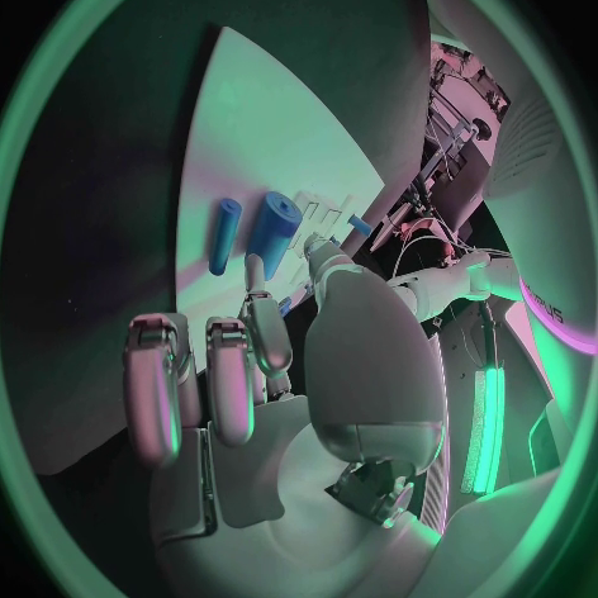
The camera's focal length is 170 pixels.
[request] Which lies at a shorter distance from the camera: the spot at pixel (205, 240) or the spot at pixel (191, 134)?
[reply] The spot at pixel (191, 134)
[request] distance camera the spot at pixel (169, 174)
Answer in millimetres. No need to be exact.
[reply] 64 mm
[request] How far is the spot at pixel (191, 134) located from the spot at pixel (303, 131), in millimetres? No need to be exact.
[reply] 79 mm
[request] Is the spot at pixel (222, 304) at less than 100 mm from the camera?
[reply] No
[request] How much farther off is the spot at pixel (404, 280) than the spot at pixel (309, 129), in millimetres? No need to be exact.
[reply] 281 mm
